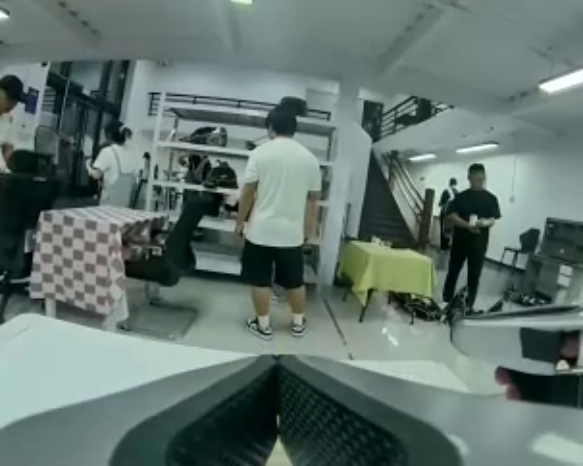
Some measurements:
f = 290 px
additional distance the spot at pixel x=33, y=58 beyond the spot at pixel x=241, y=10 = 0.44 m
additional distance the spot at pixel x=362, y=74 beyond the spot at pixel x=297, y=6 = 1.07 m
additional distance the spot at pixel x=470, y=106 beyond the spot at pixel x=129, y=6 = 1.25 m
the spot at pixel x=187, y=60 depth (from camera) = 3.40 m
